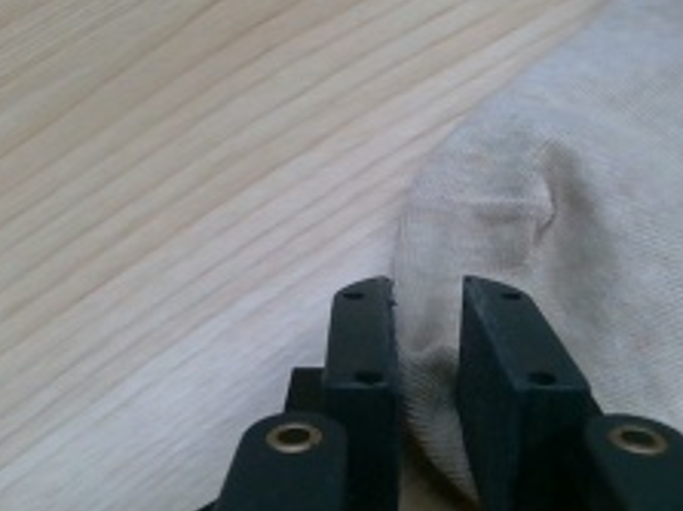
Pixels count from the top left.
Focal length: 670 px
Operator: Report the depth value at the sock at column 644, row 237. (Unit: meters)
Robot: Approximately 0.102 m.
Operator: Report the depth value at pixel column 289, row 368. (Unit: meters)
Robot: Approximately 0.119 m.
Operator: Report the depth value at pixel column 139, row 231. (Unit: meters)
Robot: Approximately 0.137 m.
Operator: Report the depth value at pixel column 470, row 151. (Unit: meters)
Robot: Approximately 0.120 m.
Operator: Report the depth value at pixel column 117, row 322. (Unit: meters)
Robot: Approximately 0.127 m.
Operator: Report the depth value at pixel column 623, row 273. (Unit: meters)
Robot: Approximately 0.100 m.
